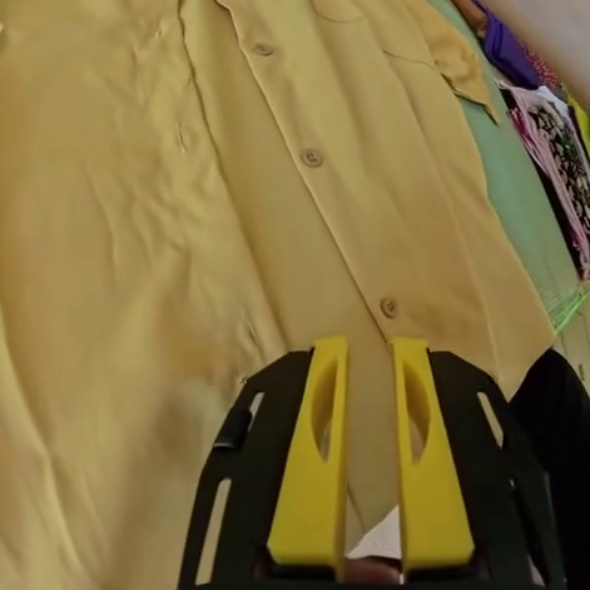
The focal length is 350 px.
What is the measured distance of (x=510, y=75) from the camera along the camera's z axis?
0.811 metres

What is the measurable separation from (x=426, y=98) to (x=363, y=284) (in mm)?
306

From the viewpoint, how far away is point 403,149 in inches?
13.16

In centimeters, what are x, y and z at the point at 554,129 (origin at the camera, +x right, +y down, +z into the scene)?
(57.0, -41.9, 63.5)

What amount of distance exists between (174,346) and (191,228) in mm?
69

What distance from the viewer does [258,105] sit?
265 mm

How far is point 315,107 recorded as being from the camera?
293mm

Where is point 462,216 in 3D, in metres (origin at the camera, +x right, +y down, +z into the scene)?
(0.184, -0.095, 0.364)

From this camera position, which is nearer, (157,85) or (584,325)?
(157,85)

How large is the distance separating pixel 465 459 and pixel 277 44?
0.362m

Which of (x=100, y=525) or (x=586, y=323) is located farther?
(x=586, y=323)

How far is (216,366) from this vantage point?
19.0 cm

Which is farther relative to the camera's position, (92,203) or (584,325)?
(584,325)

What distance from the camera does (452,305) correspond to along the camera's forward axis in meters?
0.310

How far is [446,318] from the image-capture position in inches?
11.86

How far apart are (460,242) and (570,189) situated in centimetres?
58.3

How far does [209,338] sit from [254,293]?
40 mm

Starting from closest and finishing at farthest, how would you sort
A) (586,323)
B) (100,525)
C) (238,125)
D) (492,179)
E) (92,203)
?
1. (100,525)
2. (92,203)
3. (238,125)
4. (492,179)
5. (586,323)

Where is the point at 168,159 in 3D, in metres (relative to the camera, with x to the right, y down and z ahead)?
(-0.081, -0.085, 0.213)

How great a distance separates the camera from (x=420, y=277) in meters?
0.299

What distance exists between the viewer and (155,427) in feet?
0.535

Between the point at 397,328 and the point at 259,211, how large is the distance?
5.42 inches

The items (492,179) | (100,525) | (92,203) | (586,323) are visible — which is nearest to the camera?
(100,525)
